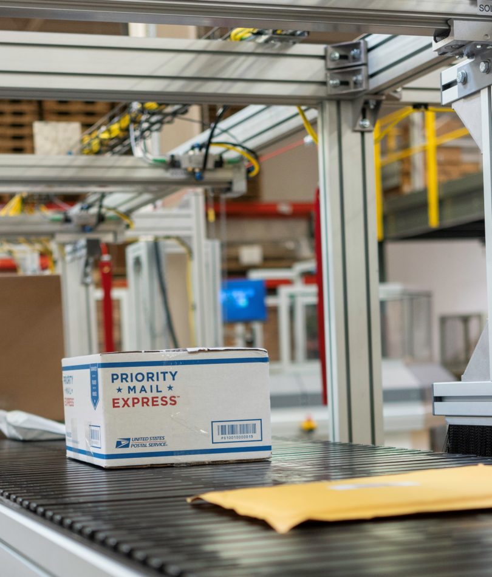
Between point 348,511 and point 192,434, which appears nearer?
point 348,511

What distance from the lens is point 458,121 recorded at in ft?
32.3

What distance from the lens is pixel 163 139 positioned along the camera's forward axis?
4340mm

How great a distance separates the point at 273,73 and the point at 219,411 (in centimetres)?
124

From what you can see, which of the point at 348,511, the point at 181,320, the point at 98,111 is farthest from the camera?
the point at 98,111

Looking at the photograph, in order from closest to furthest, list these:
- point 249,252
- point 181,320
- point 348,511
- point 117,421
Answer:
point 348,511 → point 117,421 → point 181,320 → point 249,252

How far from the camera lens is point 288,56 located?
2.63 metres

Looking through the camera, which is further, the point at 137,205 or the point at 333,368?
the point at 137,205

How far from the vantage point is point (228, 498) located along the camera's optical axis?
1176 mm

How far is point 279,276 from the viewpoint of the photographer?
935 cm

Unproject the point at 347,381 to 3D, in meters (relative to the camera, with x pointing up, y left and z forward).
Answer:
(-0.29, -0.32, 2.73)

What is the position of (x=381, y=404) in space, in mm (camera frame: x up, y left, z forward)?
(-367, -428, 2771)

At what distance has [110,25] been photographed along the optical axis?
257 cm

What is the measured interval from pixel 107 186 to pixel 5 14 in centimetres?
192

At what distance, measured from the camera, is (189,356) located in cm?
175

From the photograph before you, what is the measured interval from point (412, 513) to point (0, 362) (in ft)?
6.34

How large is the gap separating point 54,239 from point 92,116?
5.18m

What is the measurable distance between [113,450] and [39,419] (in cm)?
83

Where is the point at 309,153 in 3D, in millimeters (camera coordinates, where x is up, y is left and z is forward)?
(529, -250, 3457)

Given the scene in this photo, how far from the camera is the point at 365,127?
2746 millimetres

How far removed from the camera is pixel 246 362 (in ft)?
5.80

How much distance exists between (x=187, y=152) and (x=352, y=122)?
36.1 inches

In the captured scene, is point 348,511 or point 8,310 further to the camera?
point 8,310
